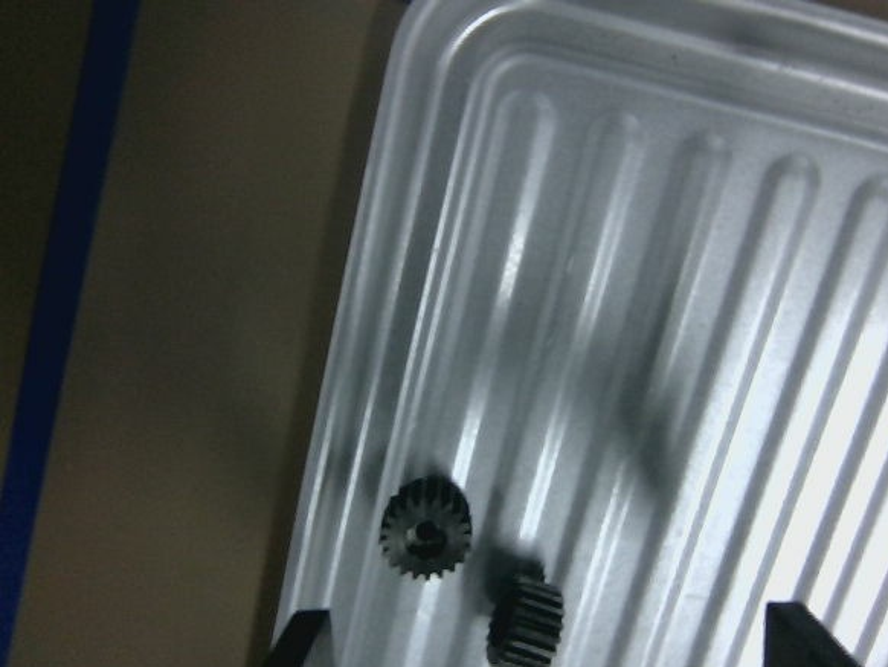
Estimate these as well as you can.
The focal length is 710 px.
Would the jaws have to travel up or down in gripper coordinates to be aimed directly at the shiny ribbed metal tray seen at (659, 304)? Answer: Up
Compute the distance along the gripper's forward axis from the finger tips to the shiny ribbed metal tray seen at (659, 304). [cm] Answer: Approximately 0.8 centimeters
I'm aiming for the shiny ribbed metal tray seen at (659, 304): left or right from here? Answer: Right
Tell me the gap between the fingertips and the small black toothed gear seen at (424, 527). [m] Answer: Approximately 0.035 meters
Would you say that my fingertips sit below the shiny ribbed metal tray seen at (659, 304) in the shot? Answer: Yes
